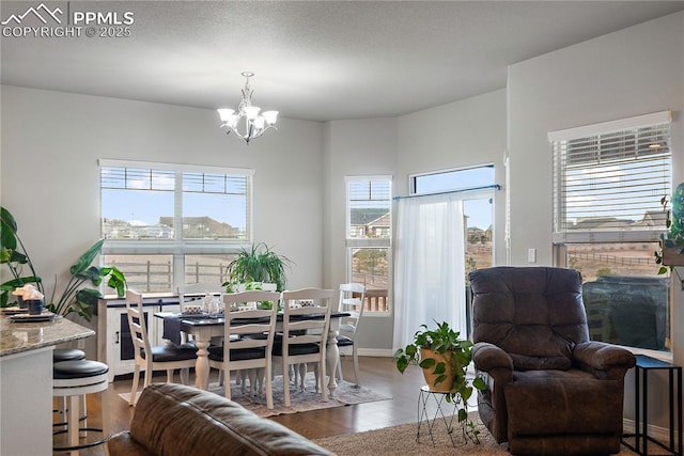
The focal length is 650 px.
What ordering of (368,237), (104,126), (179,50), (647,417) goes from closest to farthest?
(647,417) < (179,50) < (104,126) < (368,237)

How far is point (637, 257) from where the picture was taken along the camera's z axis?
4789 mm

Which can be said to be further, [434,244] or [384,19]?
[434,244]

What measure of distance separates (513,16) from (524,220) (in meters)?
1.80

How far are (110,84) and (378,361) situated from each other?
419 cm

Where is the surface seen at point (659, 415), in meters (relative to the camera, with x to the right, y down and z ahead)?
(2.21, 1.31, 4.53)

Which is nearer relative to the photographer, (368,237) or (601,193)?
(601,193)

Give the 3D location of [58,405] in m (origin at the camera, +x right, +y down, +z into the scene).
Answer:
(-2.26, 1.41, 5.20)

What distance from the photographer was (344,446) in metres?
4.27

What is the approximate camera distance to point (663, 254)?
14.0 ft

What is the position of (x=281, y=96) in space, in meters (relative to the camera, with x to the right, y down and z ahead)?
(-0.65, -1.42, 7.06)

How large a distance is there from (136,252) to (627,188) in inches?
196

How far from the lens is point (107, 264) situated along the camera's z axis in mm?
6992

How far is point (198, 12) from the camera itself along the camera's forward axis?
450 centimetres

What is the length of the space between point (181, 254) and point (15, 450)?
176 inches

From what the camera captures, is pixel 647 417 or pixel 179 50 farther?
pixel 179 50

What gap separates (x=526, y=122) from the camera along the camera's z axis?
5641 millimetres

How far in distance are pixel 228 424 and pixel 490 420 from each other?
3242 mm

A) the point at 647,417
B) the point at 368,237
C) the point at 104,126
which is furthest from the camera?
the point at 368,237

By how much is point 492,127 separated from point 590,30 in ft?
6.75

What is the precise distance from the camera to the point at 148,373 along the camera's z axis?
5148mm

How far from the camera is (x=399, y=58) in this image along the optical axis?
5641mm

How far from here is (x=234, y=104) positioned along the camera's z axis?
7414 mm
